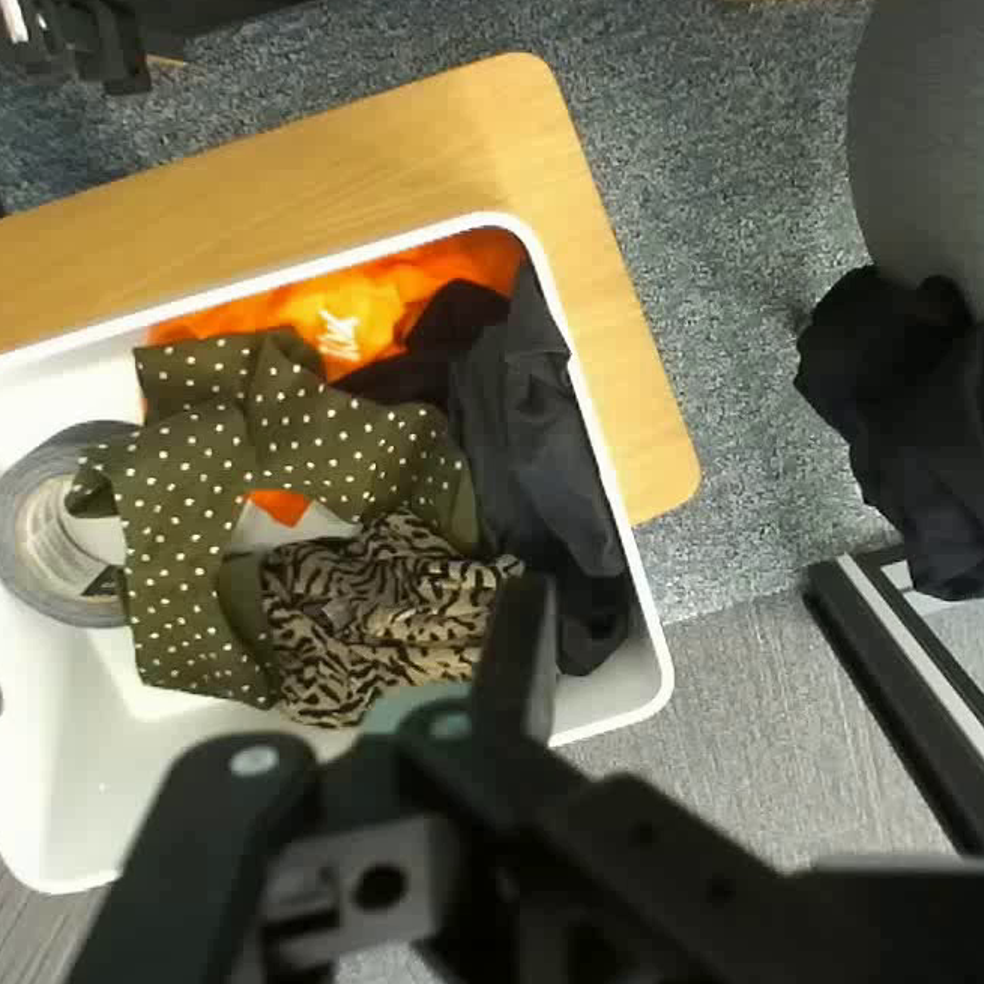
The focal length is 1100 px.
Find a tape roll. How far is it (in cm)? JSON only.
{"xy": [56, 553], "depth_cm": 64.8}
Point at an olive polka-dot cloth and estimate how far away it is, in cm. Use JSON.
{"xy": [250, 430], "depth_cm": 62.7}
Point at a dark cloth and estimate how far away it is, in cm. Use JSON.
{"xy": [409, 377], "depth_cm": 62.7}
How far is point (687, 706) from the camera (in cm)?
151.7
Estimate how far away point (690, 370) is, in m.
1.405
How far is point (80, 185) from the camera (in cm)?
124.9
